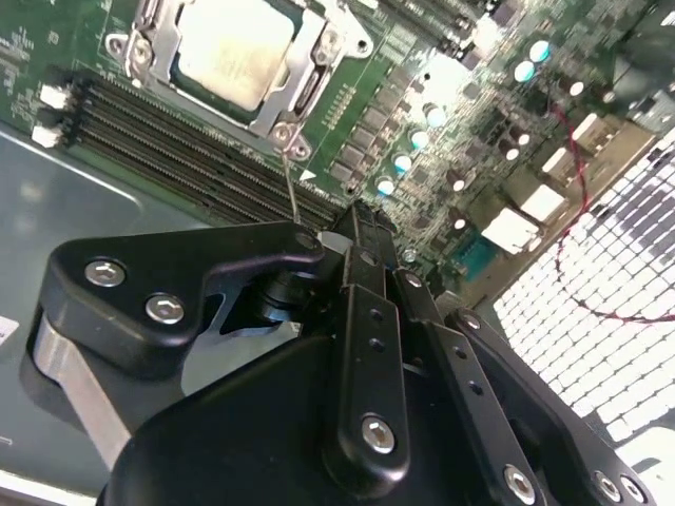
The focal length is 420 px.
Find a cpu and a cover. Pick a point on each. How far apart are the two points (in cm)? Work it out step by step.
Cpu: pixel (232, 47), depth ≈ 17.7 cm
Cover: pixel (299, 79), depth ≈ 18.5 cm
Offset in the image plane ≈ 2.9 cm
Depth offset = 18.5 − 17.7 = 0.8 cm
Straight-line distance = √(offset in the image plane² + depth offset²) = √(2.9² + 0.8²) = 3.0 cm
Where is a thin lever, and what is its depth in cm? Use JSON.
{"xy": [293, 200], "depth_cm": 21.7}
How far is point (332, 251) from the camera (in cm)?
12.2
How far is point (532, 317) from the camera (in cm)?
18.3
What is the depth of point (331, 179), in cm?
21.5
